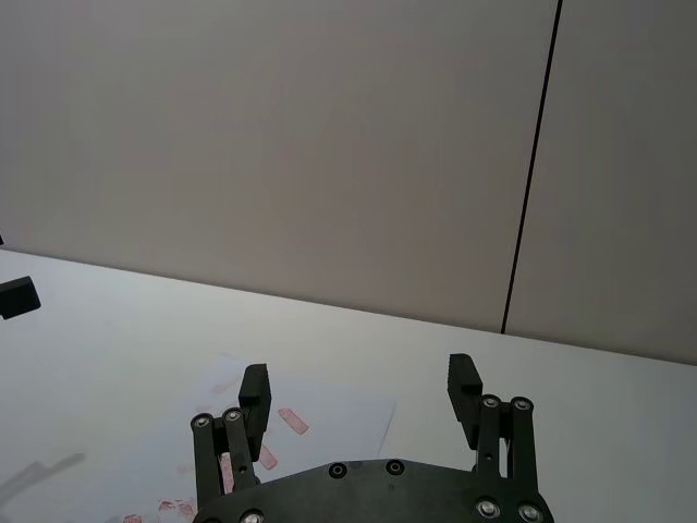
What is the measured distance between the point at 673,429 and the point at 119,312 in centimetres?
66.2

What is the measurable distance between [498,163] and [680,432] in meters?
0.323

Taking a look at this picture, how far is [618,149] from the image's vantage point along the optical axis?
440 millimetres

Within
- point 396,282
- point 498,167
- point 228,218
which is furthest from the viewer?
point 228,218

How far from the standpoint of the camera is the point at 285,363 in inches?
19.45

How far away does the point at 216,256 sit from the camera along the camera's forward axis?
2.160 ft

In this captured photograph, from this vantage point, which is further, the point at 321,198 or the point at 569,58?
the point at 321,198

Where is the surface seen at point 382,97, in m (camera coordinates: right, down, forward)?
(0.043, -0.189, 0.493)

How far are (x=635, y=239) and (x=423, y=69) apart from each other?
29.9 cm

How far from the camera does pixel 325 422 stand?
0.413 m

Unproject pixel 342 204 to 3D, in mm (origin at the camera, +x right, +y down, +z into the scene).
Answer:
(-4, -75, 560)

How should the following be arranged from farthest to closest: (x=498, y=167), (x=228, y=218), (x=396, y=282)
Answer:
1. (x=228, y=218)
2. (x=396, y=282)
3. (x=498, y=167)

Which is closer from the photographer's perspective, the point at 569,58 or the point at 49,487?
the point at 49,487

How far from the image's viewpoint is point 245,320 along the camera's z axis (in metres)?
0.575

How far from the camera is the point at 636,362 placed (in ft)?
1.653

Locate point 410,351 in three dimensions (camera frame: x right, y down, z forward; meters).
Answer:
(0.078, 0.108, 0.520)

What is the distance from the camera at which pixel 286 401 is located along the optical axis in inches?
17.25

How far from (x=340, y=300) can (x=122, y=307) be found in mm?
306

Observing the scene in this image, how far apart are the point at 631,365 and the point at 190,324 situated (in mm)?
546

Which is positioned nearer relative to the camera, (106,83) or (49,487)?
(49,487)

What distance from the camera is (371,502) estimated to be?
96 millimetres

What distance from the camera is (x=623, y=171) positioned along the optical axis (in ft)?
1.463

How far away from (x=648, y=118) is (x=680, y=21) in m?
0.083
